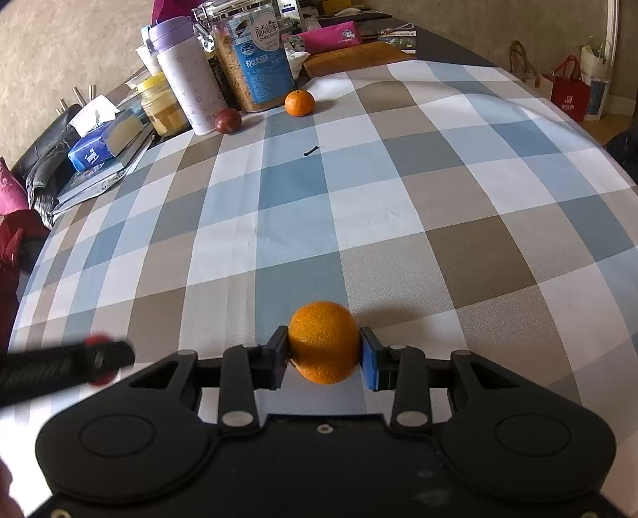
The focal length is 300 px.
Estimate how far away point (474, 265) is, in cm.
18.0
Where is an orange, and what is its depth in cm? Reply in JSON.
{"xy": [322, 330], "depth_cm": 12.1}
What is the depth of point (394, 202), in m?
0.226
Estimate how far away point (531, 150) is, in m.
0.231
